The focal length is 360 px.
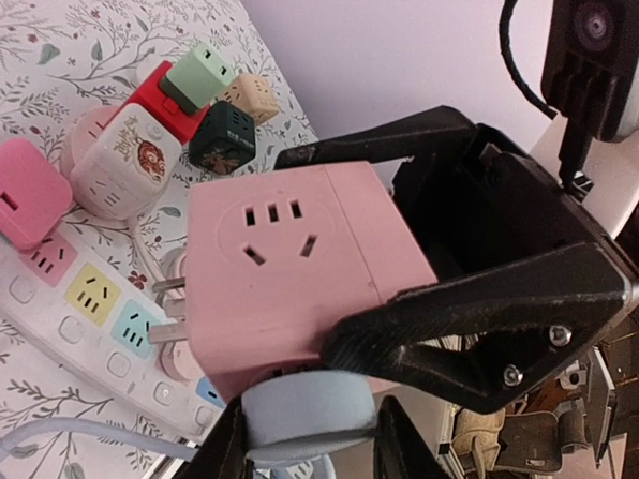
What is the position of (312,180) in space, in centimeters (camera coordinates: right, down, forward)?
(-0.2, -1.8, 10.9)

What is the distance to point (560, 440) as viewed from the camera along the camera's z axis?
146.7 cm

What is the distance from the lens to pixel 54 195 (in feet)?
0.63

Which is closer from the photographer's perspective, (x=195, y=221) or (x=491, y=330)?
(x=491, y=330)

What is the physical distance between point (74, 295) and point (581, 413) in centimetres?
235.2

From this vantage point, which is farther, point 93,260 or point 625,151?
point 93,260

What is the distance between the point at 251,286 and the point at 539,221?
3.69 inches

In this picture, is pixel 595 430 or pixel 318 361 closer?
pixel 318 361

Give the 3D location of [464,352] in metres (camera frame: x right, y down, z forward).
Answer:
(0.046, 0.036, 0.106)

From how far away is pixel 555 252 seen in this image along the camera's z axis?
0.08m

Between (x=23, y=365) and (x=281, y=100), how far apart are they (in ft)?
1.81

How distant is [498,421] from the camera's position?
157.4 cm

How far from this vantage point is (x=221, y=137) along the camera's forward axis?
0.35 meters

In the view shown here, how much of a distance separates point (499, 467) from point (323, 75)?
1905 mm

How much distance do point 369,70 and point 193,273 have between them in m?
0.66

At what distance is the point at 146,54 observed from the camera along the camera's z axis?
0.36 metres

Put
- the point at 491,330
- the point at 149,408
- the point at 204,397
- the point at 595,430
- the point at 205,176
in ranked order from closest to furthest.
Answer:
the point at 491,330, the point at 149,408, the point at 204,397, the point at 205,176, the point at 595,430

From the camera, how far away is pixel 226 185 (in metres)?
0.11

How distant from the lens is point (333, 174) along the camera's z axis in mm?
111

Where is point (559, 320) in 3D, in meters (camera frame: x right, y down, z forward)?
(0.059, 0.020, 0.075)

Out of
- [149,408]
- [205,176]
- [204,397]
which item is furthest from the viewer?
[205,176]

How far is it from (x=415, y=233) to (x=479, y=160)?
4.3cm

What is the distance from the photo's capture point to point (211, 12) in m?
0.50
